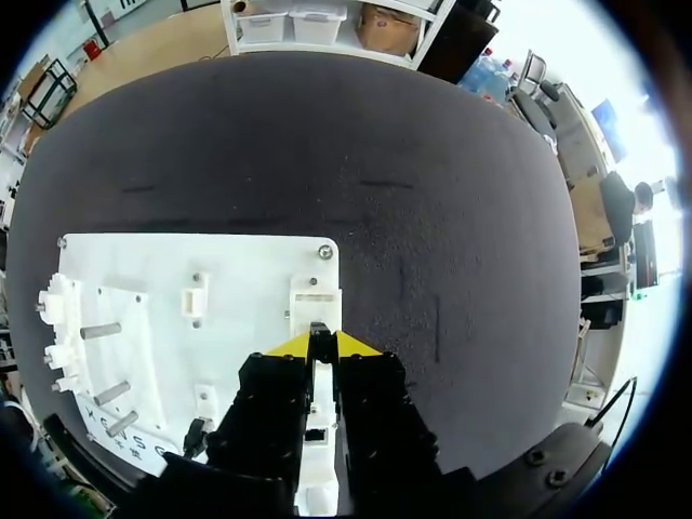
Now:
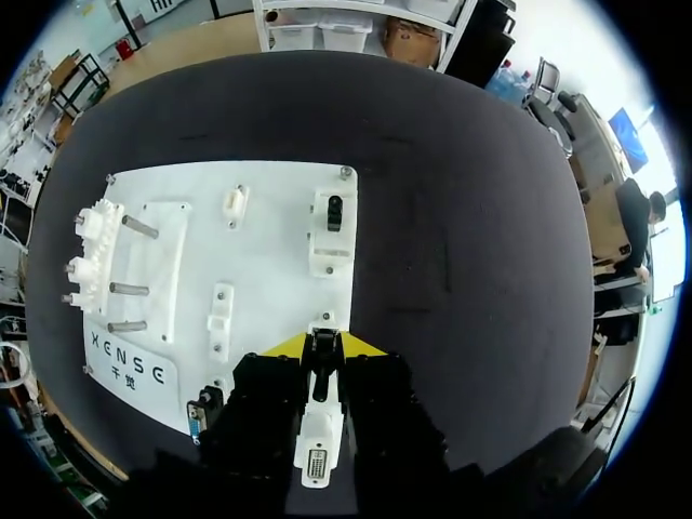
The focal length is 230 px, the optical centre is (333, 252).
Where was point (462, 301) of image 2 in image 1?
[451, 366]
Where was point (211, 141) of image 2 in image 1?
[157, 198]
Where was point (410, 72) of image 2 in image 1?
[394, 81]
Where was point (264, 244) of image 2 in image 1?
[237, 344]
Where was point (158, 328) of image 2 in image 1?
[149, 418]
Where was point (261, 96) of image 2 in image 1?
[212, 128]
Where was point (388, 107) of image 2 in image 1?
[372, 135]
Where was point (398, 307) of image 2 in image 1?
hidden
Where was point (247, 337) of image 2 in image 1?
hidden
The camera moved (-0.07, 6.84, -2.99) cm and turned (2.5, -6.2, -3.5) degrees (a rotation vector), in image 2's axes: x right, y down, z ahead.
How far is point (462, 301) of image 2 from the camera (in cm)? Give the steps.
In image 1: (451, 366)
Lens distortion: too large to triangulate
Depth by eye ~ 17.3 cm
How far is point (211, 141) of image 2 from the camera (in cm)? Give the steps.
In image 1: (157, 198)
Lens distortion: too large to triangulate
Depth by eye ~ 19.2 cm
